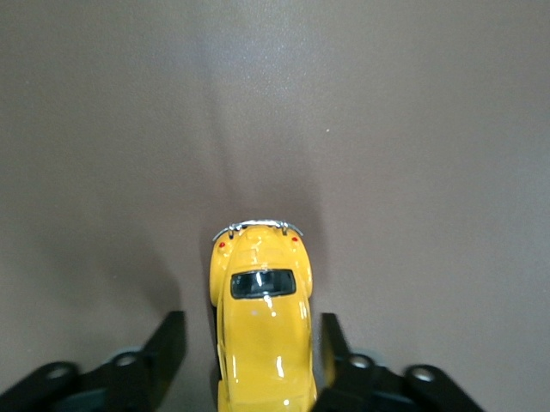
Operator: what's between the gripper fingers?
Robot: a toy car
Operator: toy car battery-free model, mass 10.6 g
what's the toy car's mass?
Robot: 10.6 g
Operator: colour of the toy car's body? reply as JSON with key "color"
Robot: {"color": "yellow"}
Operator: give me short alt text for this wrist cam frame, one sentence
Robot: A toy car sits between two black gripper fingers on a plain grey-brown surface.
Operator: how far between the tiny glossy yellow beetle car at [263, 336] and pixel [427, 249]
I need it in centimetres. Use a full sentence.
Robot: The actual distance between the tiny glossy yellow beetle car at [263, 336] and pixel [427, 249] is close to 9.8 centimeters.
